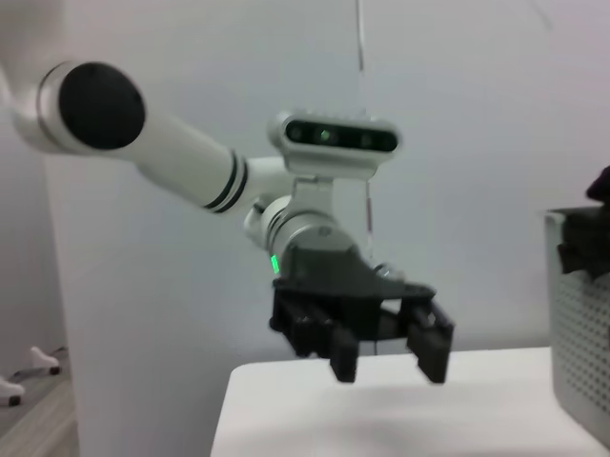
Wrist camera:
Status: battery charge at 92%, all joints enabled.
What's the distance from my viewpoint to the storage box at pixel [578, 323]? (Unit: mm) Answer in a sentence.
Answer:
The depth of the storage box at pixel [578, 323] is 505 millimeters.
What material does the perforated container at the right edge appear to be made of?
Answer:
The container appears to be made of plastic.
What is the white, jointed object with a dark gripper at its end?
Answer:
A robotic arm
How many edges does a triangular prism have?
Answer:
A triangular prism has nine edges.
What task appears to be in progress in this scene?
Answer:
A robotic arm is holding its open gripper above a white table, although the exact task is not clear.
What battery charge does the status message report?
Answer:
The status message reports a battery charge of 92%.
